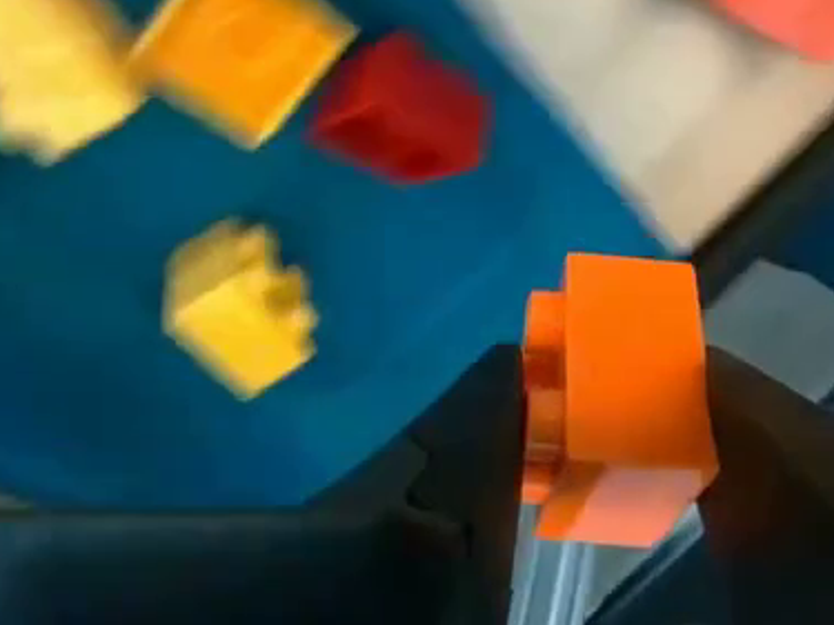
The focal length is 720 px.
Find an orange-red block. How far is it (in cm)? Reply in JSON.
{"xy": [619, 450], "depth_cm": 9.0}
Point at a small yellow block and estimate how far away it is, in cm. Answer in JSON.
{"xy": [21, 32], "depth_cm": 12.8}
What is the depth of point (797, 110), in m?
0.257
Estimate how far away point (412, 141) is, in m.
0.173
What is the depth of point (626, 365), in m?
0.097
